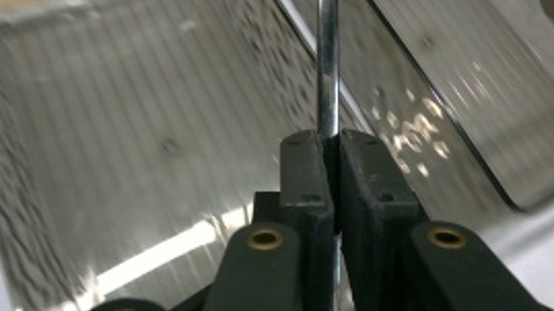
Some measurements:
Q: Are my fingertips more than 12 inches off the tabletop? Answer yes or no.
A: no
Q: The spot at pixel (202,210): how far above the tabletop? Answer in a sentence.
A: Its height is 0.0 inches.
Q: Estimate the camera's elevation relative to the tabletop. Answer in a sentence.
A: The camera is at 10.0 inches.
